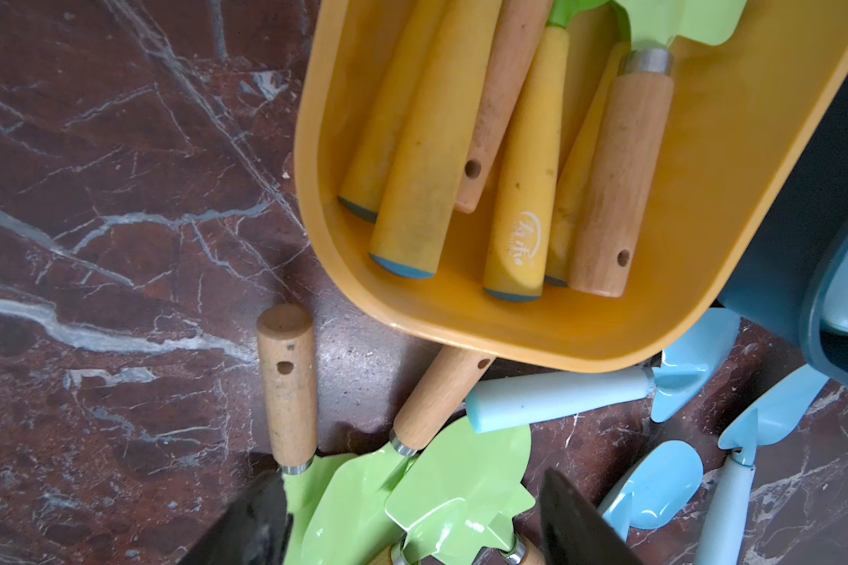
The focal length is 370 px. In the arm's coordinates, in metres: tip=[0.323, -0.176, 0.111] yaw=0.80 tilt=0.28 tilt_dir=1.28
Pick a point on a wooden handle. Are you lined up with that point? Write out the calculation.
Wooden handle: pixel (457, 369)
Where the gripper would land: (362, 319)
Error right in the picture ≈ 0.044 m
Error up in the picture ≈ -0.019 m
Picture right, in the arm's axes = (cos(yaw), sin(yaw)) = (cos(0.80), sin(0.80)) = (0.697, 0.717)
Picture up, in the arm's axes = (-sin(yaw), cos(yaw)) = (-0.717, 0.697)
Move = error right × picture right + error up × picture up = 0.044 × (0.697, 0.717) + (-0.019) × (-0.717, 0.697) = (0.044, 0.018) m
Goal = tip + move = (0.323, -0.176) + (0.044, 0.018) = (0.367, -0.158) m
Length of the move = √(0.044² + 0.018²) = 0.048 m
Lined up (within 0.02 m)? 0.048 ≥ 0.02, so no
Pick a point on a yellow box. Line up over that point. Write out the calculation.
Yellow box: pixel (755, 90)
Where the gripper would land: (362, 319)
Error right in the picture ≈ 0.154 m
Error up in the picture ≈ 0.098 m
Picture right, in the arm's axes = (cos(yaw), sin(yaw)) = (cos(0.80), sin(0.80)) = (0.697, 0.717)
Picture up, in the arm's axes = (-sin(yaw), cos(yaw)) = (-0.717, 0.697)
Move = error right × picture right + error up × picture up = 0.154 × (0.697, 0.717) + 0.098 × (-0.717, 0.697) = (0.037, 0.179) m
Goal = tip + move = (0.323, -0.176) + (0.037, 0.179) = (0.360, 0.003) m
Length of the move = √(0.037² + 0.179²) = 0.183 m
Lined up before moving (within 0.02 m)? 0.183 ≥ 0.02, so no
